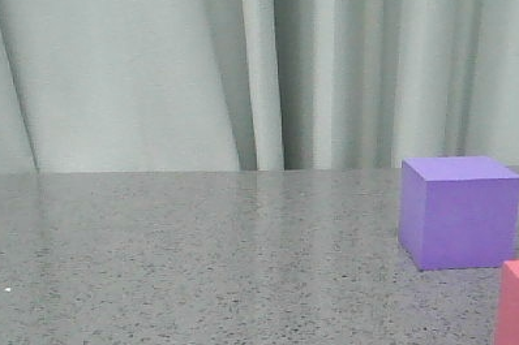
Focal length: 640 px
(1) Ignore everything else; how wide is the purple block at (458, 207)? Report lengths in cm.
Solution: I'd say 7.8 cm.
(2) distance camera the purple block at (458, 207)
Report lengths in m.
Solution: Maybe 0.396 m.
